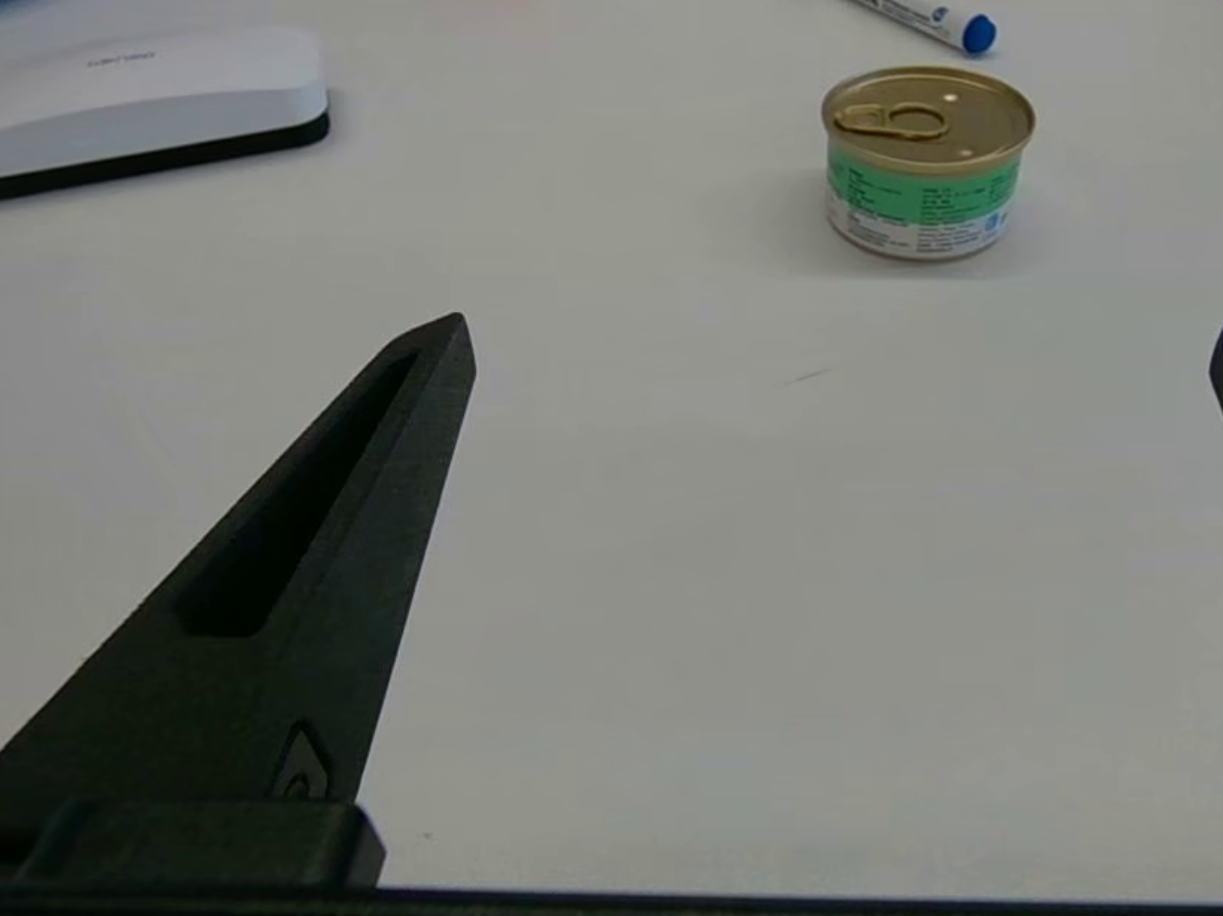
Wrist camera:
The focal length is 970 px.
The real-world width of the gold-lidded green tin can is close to 3 inches.
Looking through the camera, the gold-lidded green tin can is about 13 inches away.
